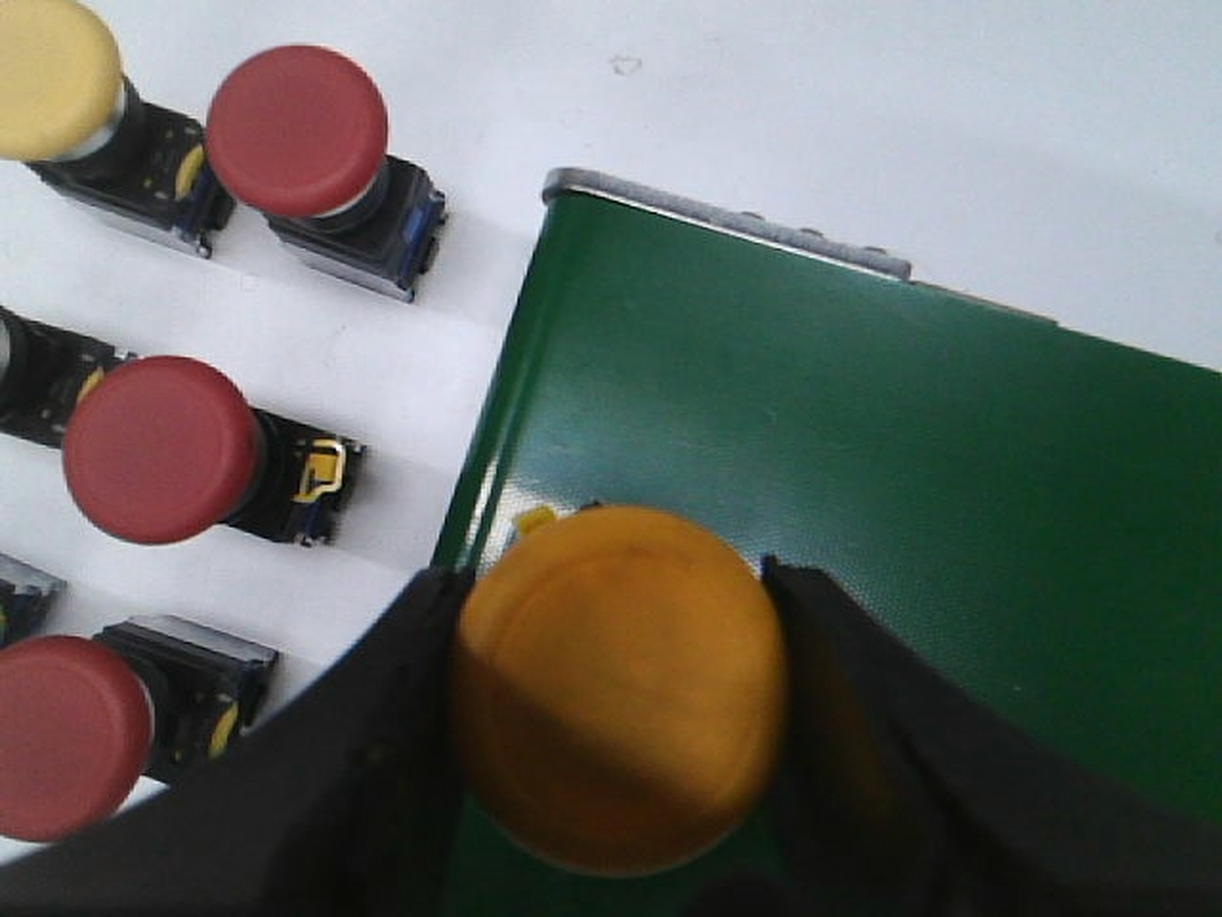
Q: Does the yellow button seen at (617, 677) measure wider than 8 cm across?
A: Nope.
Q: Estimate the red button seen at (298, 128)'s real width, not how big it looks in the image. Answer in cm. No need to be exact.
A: 4
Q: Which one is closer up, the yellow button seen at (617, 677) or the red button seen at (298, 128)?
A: yellow button
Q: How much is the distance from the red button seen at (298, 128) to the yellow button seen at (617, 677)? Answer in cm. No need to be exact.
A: 15
